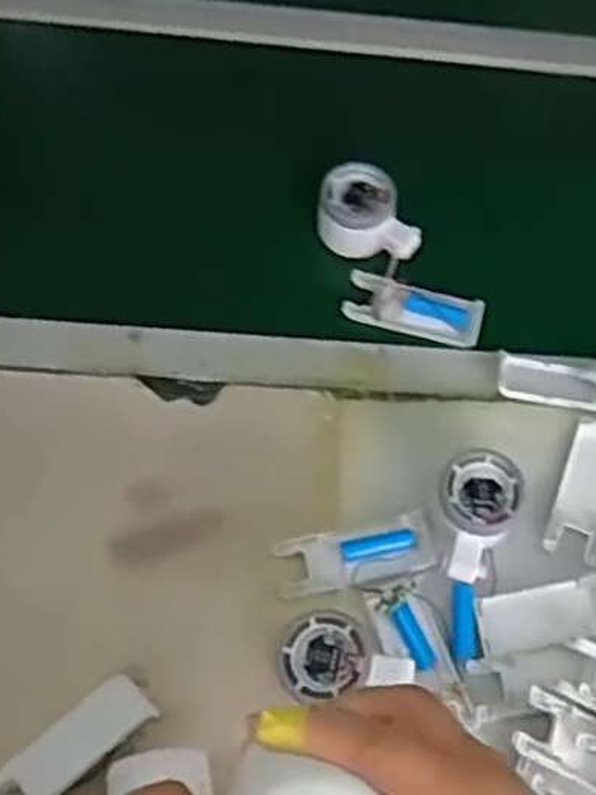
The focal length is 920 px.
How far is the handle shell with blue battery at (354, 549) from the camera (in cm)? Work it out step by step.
Opposite edges: (284, 589), (438, 557)
True span ≈ 10.8 cm
Apparent span = sqrt((438 - 284)^2 + (589 - 557)^2) = 157 px
Depth = focal length * true span / apparent span = 920 * 10.8 / 157 = 63.3 cm
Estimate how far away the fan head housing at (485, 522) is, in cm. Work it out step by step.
Opposite edges: (474, 449), (474, 584)
True span ≈ 9.3 cm
Apparent span = 584 - 449 = 135 px
Depth = focal length * true span / apparent span = 920 * 9.3 / 135 = 63.4 cm
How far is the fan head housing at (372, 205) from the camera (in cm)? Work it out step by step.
Opposite edges: (316, 230), (421, 230)
True span ≈ 8.3 cm
Apparent span = 421 - 316 = 105 px
Depth = focal length * true span / apparent span = 920 * 8.3 / 105 = 72.7 cm
